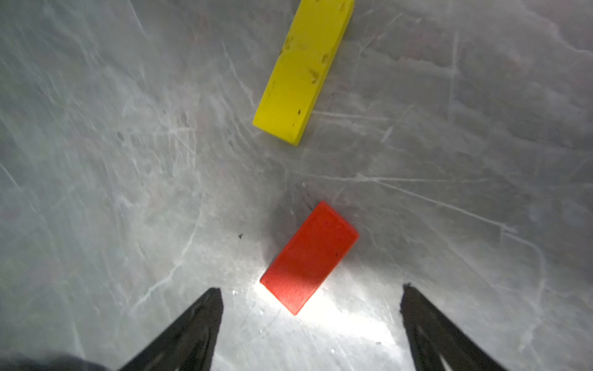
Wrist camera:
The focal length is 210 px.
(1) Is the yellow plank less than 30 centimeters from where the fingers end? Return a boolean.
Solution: true
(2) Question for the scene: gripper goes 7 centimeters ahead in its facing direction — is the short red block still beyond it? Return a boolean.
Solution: false
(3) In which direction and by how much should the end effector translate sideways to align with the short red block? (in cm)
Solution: right 0.3 centimeters
